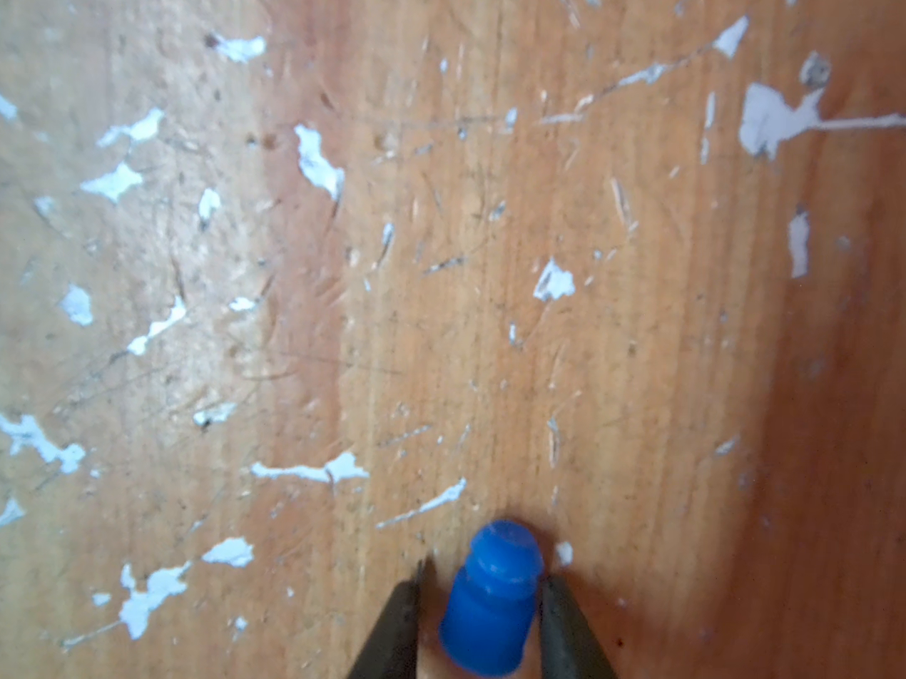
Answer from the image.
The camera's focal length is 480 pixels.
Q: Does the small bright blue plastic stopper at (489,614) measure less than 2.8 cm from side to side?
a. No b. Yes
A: b
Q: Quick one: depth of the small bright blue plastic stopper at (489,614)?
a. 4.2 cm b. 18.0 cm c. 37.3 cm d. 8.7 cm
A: d
